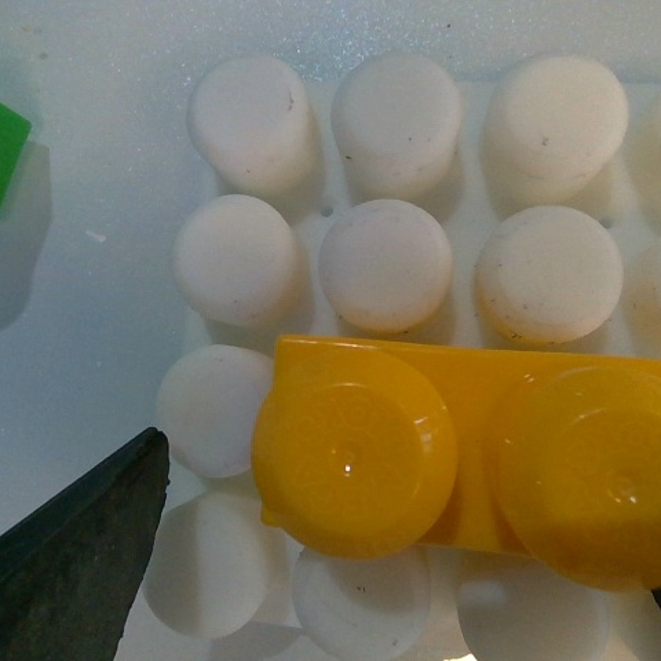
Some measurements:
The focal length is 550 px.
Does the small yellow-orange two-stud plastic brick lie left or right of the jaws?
Right!
